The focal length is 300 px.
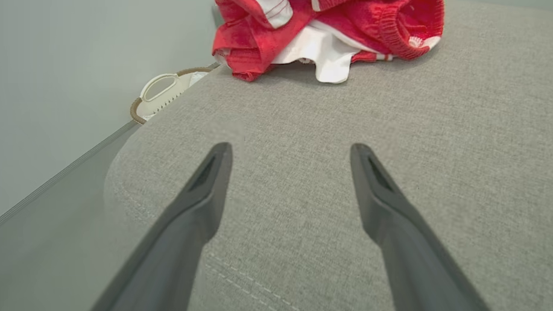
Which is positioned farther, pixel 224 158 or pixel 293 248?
pixel 293 248

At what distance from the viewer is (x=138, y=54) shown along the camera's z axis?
69.8 centimetres

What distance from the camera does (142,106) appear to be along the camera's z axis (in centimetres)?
71.9

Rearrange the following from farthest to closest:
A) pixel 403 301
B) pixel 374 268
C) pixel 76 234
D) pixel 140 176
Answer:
pixel 76 234 → pixel 140 176 → pixel 374 268 → pixel 403 301

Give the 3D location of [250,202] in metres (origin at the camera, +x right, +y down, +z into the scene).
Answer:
(-0.018, 0.033, 0.209)

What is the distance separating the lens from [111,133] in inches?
27.60

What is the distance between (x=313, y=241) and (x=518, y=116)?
183 millimetres

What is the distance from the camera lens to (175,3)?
74.2cm

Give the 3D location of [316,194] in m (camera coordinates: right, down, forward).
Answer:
(0.028, 0.026, 0.203)

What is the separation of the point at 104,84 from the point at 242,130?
54.9cm

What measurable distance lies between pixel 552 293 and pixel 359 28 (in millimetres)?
239

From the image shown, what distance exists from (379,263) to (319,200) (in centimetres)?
5.2

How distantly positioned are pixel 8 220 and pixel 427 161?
72.5cm

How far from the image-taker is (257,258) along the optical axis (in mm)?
187

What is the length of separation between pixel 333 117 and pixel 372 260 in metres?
0.117

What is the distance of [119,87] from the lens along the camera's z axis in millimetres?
682

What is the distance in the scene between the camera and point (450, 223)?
174 mm

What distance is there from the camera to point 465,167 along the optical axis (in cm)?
19.3

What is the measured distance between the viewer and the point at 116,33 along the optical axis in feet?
2.083

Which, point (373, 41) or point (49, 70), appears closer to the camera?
point (373, 41)

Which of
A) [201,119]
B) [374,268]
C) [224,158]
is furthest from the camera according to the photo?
[201,119]

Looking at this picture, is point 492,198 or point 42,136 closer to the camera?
point 492,198

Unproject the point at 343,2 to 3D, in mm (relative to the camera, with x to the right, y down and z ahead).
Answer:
(60, -136, 250)
